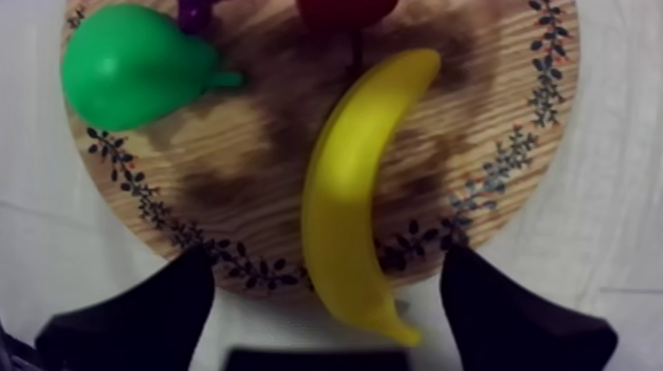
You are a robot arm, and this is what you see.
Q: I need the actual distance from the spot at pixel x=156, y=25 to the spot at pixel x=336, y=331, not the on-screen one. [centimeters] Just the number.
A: 19.3
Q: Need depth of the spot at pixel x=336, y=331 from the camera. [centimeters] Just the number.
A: 21.8
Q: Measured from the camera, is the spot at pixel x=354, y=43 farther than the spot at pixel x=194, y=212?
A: No.
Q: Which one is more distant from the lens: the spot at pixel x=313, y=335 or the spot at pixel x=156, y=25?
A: spot at pixel x=313, y=335
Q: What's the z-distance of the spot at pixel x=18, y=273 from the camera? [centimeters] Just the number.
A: 22.4
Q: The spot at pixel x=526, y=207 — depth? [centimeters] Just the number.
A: 20.2
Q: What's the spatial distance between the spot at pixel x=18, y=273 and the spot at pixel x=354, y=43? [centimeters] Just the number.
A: 30.9
